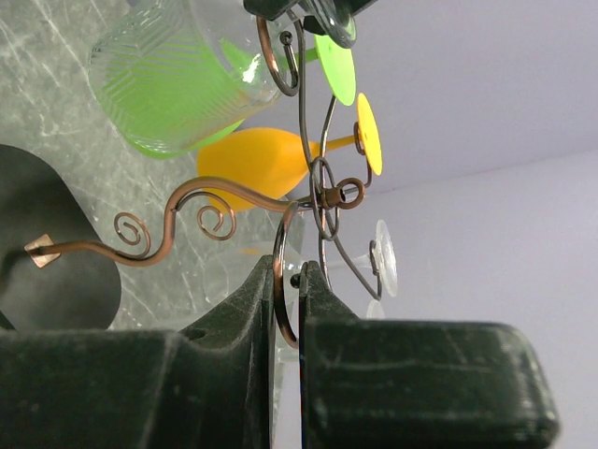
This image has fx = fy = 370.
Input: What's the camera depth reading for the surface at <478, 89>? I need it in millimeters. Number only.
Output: 632
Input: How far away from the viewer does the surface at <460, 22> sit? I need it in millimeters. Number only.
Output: 543
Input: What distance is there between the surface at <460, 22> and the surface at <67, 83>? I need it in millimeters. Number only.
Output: 541
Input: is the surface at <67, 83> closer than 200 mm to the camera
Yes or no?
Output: No.
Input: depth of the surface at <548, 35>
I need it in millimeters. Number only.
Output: 544
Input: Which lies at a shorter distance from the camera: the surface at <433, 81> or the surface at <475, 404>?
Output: surface at <475, 404>
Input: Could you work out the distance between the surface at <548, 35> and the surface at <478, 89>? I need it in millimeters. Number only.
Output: 119
